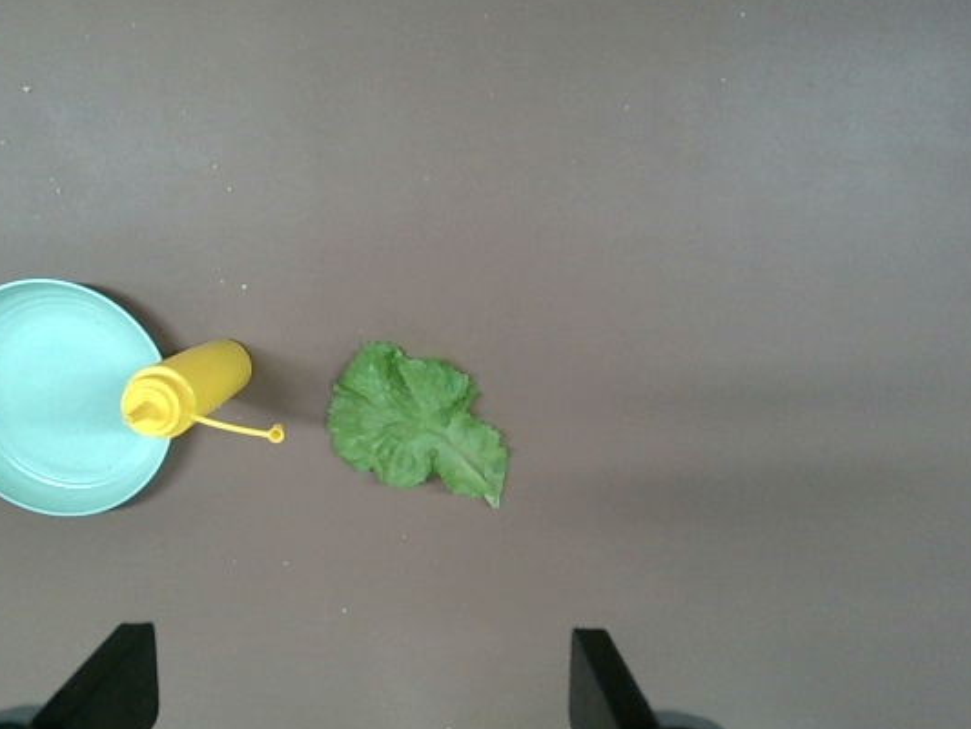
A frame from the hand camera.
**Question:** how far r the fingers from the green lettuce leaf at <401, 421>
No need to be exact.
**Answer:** 16 inches

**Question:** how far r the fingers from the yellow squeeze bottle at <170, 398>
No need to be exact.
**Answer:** 12 inches

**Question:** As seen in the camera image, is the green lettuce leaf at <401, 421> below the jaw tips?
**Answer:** no

